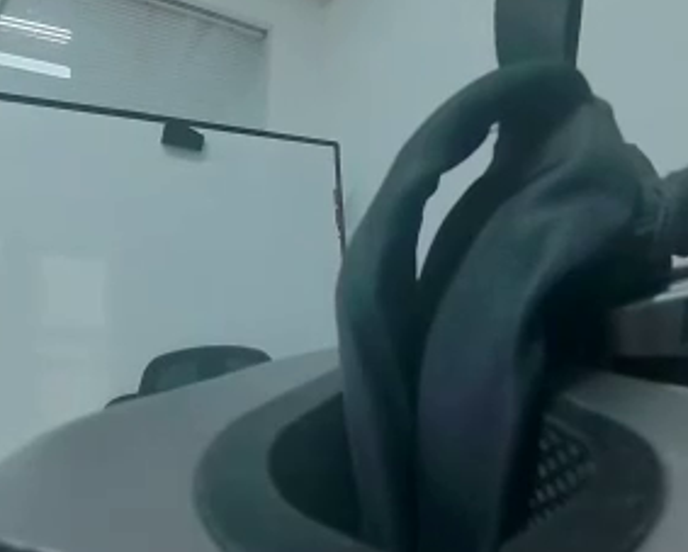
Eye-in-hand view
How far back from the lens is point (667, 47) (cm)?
It's roughly 50.7 centimeters from the lens.
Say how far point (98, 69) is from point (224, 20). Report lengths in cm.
I'd say 58.2 centimeters.
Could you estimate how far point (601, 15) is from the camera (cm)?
About 60.5 centimeters.
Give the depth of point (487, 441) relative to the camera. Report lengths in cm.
Maybe 7.8 centimeters.
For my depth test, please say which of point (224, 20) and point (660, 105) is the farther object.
Point (224, 20) is the more distant one.
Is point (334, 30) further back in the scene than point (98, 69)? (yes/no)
Yes.
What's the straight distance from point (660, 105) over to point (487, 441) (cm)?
They're about 90.0 centimeters apart.
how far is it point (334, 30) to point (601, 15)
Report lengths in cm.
It comes to 129.1 centimeters.
